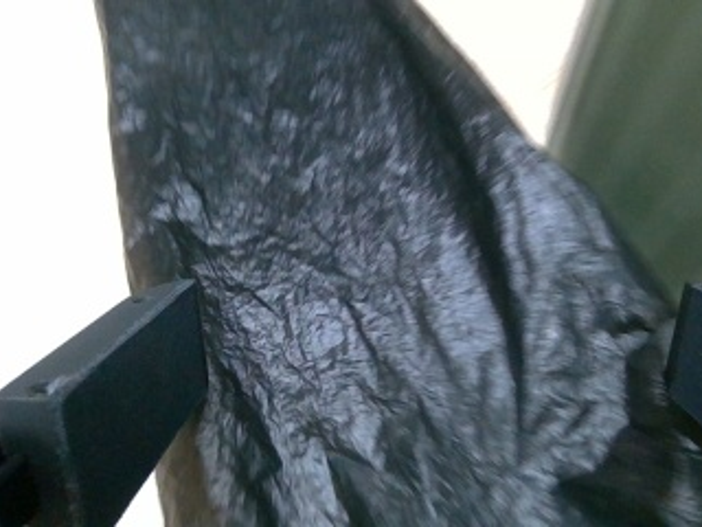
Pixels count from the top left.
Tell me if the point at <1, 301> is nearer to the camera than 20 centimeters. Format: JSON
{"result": true}
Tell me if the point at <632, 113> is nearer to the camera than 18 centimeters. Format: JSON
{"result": true}
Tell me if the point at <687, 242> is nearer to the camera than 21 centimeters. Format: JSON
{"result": true}
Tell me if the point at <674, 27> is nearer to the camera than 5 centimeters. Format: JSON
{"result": false}
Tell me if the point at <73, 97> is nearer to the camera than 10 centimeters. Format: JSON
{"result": false}
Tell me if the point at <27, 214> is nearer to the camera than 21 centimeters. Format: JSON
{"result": true}
